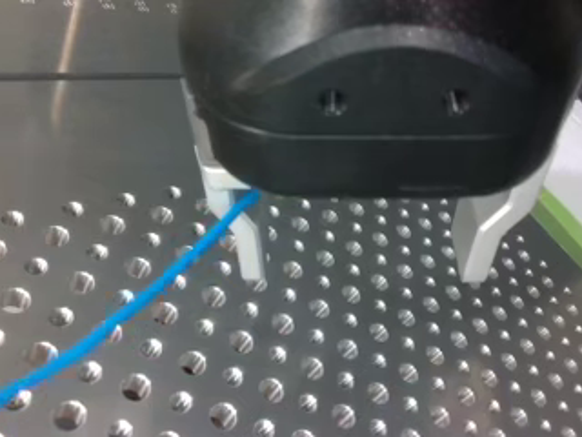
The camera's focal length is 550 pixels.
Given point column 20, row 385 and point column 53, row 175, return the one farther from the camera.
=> Point column 53, row 175.
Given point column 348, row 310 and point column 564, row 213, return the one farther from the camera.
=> Point column 564, row 213.
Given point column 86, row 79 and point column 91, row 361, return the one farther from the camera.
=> Point column 86, row 79.
